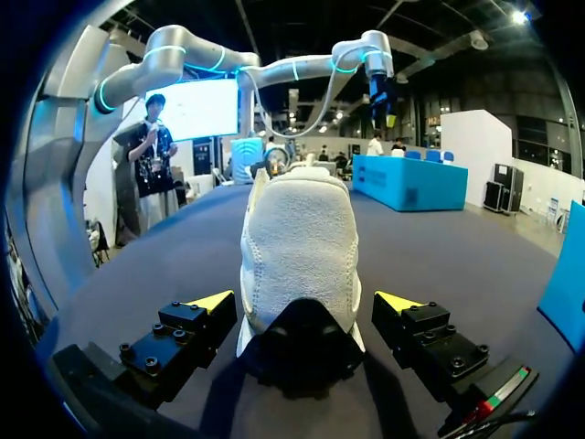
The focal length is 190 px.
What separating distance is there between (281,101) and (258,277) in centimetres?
747.8

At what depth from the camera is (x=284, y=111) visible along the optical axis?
6.21 meters

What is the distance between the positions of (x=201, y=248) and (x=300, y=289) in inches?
10.61

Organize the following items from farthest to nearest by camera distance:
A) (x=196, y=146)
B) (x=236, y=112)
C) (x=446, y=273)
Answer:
1. (x=196, y=146)
2. (x=236, y=112)
3. (x=446, y=273)

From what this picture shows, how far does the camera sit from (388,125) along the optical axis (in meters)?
0.48

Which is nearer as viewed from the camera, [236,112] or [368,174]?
[368,174]

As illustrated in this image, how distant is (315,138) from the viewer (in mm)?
6206

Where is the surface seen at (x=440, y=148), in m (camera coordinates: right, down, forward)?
(4.081, -2.309, 4.442)

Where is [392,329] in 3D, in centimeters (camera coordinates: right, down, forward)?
(4.4, 5.3, 8.0)

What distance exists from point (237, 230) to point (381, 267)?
0.27m

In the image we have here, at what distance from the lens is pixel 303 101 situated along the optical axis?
244.76 inches

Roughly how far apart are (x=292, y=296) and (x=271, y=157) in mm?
3472

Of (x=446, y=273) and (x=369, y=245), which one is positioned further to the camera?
(x=369, y=245)

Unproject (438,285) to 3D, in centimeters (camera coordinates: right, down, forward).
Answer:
(15.6, 7.2, 17.9)

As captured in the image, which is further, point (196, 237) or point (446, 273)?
point (196, 237)

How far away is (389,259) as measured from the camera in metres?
0.25

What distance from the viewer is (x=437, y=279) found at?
0.624ft

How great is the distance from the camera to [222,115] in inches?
62.00

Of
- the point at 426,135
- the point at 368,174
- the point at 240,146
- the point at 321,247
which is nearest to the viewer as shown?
the point at 321,247

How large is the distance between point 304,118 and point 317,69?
6838 millimetres

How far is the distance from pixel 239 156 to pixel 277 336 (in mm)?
3364

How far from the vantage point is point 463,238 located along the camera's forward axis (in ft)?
0.96

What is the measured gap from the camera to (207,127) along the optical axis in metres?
1.55
